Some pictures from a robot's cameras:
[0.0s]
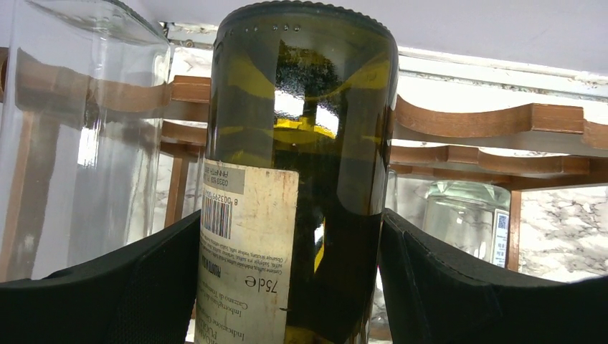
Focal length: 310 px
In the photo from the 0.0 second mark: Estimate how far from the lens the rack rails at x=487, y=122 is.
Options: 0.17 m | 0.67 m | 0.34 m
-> 0.17 m
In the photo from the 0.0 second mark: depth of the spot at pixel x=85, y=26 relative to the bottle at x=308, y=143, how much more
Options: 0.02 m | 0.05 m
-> 0.05 m
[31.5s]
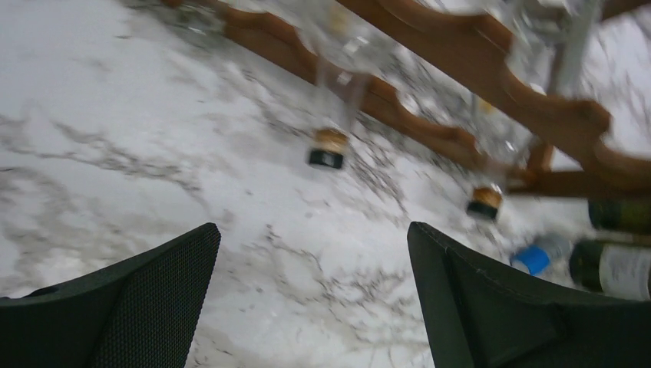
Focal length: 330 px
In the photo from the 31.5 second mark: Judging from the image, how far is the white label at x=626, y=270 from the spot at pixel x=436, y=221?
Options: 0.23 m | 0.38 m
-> 0.23 m
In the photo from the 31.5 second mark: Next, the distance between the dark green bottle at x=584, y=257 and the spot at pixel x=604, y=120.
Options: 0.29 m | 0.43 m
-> 0.29 m
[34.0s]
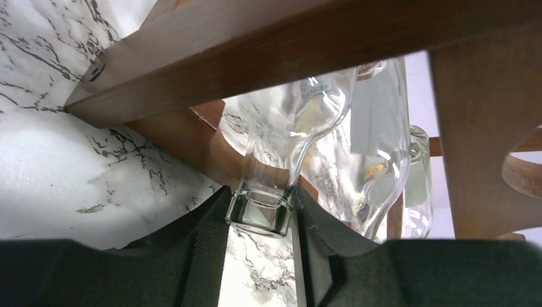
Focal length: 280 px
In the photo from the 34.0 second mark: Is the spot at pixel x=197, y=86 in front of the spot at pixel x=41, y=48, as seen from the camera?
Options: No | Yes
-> Yes
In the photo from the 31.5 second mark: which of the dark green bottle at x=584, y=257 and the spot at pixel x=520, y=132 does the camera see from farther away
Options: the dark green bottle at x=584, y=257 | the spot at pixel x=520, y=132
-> the dark green bottle at x=584, y=257
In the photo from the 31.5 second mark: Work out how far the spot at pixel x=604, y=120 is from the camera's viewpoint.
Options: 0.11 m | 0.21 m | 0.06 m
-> 0.21 m
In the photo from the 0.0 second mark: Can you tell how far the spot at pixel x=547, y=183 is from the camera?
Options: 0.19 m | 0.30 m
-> 0.30 m
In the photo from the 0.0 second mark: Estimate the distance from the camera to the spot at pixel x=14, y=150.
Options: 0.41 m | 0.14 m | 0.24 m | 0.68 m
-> 0.14 m
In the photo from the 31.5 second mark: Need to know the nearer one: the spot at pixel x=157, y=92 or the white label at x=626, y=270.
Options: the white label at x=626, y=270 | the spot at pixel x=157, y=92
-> the spot at pixel x=157, y=92
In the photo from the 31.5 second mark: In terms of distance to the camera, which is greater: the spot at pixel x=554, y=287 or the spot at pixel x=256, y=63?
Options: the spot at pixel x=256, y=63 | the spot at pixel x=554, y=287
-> the spot at pixel x=256, y=63
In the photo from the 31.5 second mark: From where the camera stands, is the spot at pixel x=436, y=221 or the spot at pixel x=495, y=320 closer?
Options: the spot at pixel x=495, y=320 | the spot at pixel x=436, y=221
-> the spot at pixel x=495, y=320
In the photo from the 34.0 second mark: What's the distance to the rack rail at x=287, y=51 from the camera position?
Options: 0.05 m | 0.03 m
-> 0.05 m
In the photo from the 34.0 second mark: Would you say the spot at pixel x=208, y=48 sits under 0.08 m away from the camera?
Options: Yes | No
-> Yes
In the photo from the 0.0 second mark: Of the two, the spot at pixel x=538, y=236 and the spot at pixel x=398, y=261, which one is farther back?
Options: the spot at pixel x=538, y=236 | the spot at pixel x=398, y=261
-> the spot at pixel x=538, y=236
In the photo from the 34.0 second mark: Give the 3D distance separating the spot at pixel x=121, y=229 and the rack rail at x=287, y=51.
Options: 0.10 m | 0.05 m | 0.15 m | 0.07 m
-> 0.10 m
